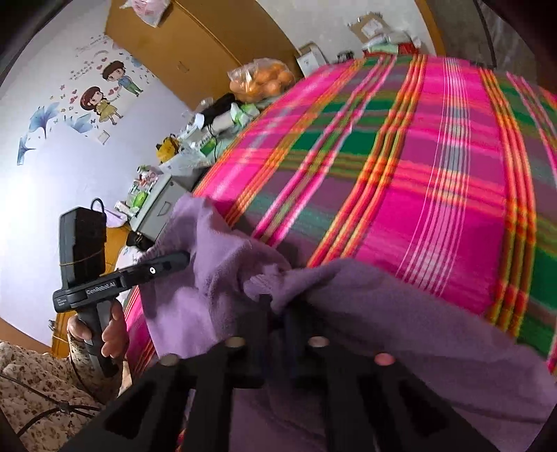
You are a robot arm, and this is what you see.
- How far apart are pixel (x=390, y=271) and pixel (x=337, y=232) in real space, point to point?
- 0.051 m
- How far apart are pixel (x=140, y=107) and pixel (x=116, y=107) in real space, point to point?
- 0.219 m
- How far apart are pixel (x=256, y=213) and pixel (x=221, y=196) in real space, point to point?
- 0.092 m
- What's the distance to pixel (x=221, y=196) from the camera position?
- 0.285 m
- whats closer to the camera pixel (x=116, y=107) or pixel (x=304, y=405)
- Pixel (x=304, y=405)
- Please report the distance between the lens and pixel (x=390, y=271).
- 0.115 m
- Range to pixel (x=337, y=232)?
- 0.152 m
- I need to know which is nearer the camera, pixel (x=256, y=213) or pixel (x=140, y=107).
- Pixel (x=256, y=213)
